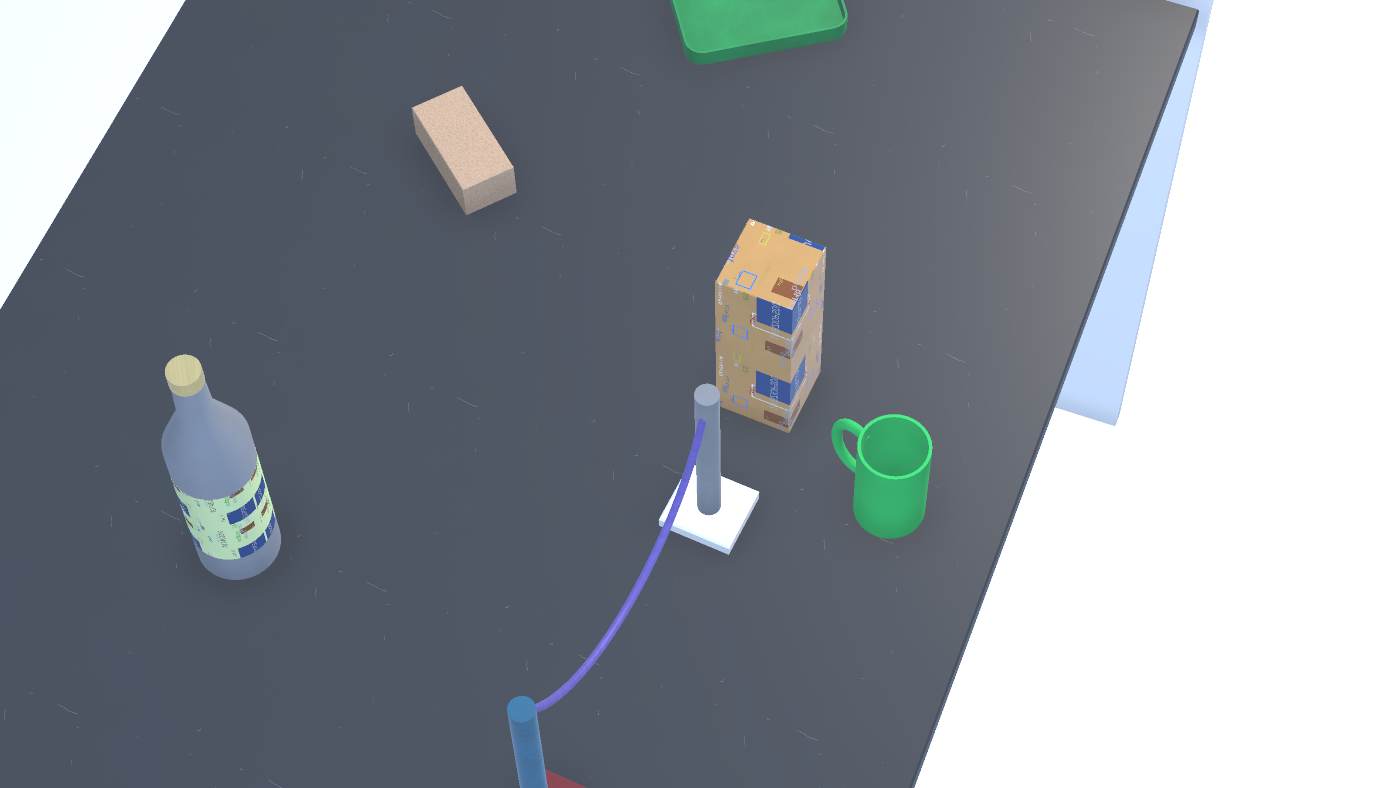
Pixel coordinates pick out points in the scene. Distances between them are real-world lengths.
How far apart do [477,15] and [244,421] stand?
63.6 centimetres

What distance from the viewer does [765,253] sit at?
2477 millimetres

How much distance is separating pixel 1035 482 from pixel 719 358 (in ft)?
3.505

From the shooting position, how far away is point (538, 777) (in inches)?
91.33

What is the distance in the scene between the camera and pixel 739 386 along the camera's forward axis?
2.595 metres

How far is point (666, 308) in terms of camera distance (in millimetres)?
2699

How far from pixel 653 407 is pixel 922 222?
1.081 ft

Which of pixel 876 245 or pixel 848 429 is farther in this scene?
pixel 876 245

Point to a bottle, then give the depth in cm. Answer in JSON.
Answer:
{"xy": [218, 477], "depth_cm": 239.9}

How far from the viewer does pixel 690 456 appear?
2441 millimetres

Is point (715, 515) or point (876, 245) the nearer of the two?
point (715, 515)

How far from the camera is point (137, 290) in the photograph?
271.7cm

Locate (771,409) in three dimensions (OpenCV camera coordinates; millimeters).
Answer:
(65, 14, 2605)

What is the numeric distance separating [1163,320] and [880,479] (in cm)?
127.7

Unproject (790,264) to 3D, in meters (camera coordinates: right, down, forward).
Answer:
(0.079, -0.112, 2.471)

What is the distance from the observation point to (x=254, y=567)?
2547mm

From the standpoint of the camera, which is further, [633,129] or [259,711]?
[633,129]

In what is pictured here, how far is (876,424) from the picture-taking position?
8.237 feet
